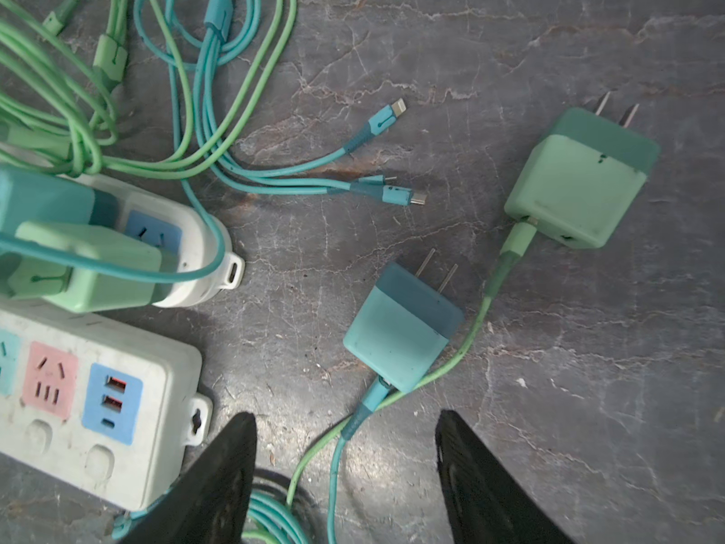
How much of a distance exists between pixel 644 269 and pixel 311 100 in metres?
0.193

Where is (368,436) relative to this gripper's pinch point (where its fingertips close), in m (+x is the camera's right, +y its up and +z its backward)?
(0.007, -0.039, -0.079)

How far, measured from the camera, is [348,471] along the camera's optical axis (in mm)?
177

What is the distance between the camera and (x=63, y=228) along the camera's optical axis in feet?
0.385

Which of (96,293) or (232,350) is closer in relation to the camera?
(96,293)

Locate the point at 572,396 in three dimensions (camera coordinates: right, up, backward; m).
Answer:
(0.107, -0.059, -0.163)

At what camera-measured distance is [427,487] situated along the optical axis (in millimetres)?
172

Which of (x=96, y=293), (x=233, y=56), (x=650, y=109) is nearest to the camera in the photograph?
(x=96, y=293)

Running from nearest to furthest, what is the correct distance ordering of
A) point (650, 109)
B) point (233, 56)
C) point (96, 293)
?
1. point (96, 293)
2. point (650, 109)
3. point (233, 56)

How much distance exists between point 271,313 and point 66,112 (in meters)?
0.123

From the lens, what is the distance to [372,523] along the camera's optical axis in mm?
176

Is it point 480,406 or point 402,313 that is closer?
point 402,313

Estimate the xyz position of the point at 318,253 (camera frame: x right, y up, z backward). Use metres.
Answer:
(-0.026, 0.010, -0.175)

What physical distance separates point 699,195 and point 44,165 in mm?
314

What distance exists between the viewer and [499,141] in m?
0.163

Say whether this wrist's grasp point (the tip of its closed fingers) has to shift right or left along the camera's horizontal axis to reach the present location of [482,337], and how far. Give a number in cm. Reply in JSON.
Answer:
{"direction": "right", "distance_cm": 6.8}

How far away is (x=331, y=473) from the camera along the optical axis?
0.539ft

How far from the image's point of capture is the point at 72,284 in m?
0.110

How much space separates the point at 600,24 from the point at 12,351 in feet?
1.191

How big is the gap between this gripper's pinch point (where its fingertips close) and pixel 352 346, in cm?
5.4

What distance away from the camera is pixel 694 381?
157mm

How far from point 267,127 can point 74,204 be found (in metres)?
0.102

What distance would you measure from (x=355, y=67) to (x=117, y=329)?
20.2 centimetres

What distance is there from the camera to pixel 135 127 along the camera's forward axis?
0.615 ft

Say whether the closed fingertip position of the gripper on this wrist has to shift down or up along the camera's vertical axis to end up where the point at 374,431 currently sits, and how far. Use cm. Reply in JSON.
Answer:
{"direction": "down", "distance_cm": 3.6}

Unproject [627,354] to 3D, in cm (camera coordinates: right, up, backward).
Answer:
(13.2, -3.8, -16.0)
